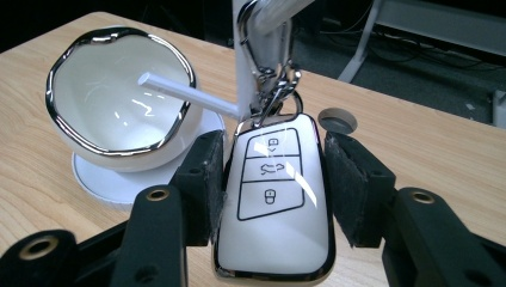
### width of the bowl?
approx. 13.2 cm

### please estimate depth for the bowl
approx. 27.9 cm

